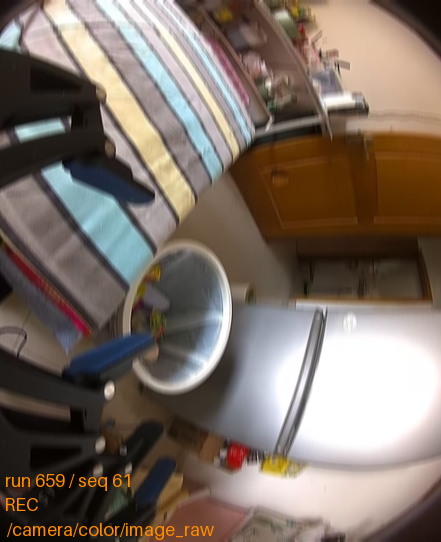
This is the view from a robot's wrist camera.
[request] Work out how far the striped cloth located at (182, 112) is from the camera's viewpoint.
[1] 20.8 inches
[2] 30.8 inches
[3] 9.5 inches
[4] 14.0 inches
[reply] 3
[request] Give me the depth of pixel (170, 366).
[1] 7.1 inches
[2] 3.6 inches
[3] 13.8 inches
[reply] 3
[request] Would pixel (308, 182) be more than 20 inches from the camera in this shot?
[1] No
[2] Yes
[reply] 2
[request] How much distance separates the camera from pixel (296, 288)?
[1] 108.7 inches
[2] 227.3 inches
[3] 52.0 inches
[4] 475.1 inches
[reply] 1
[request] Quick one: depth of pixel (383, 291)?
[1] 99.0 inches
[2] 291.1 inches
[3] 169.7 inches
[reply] 1
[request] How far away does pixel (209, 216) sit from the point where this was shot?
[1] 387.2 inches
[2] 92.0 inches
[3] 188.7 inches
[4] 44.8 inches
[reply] 4
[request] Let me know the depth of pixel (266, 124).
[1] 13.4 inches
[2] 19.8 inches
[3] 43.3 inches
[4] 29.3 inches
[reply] 3
